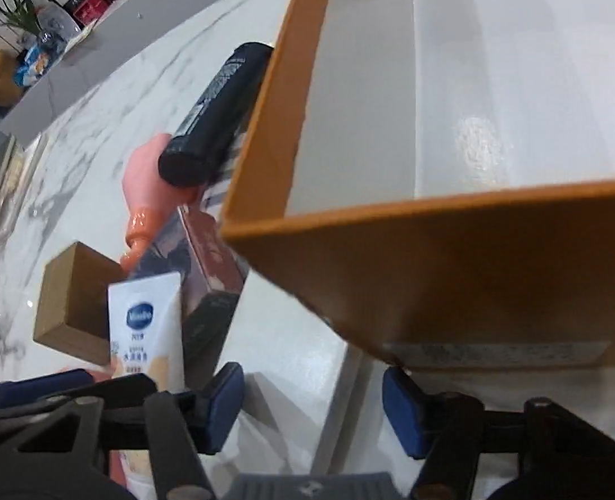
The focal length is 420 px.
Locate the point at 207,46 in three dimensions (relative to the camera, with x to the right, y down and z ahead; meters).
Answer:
(-0.114, -0.231, 0.431)

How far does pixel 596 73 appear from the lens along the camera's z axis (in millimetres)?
180

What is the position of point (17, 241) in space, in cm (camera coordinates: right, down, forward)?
(-40.9, -1.8, 49.3)

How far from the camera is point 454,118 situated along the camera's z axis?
211 mm

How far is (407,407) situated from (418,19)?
26.8 cm

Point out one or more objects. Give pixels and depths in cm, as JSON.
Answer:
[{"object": "long white box", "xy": [289, 379], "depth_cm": 16.6}, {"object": "open orange box", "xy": [517, 261], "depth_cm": 6.8}]

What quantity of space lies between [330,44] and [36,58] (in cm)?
240.6

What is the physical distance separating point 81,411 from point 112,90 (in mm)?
581

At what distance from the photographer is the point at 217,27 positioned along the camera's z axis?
0.45 meters

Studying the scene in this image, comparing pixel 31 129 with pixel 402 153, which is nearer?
pixel 402 153

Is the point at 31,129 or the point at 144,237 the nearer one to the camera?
the point at 144,237

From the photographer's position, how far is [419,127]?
0.22 meters

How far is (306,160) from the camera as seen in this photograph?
0.377 ft

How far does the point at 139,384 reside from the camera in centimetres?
15.4

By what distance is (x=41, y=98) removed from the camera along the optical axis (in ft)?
6.29

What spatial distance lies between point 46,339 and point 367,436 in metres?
0.21

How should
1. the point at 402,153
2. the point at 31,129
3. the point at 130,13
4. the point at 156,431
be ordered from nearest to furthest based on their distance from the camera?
the point at 156,431 → the point at 402,153 → the point at 130,13 → the point at 31,129

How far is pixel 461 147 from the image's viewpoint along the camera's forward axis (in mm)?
201
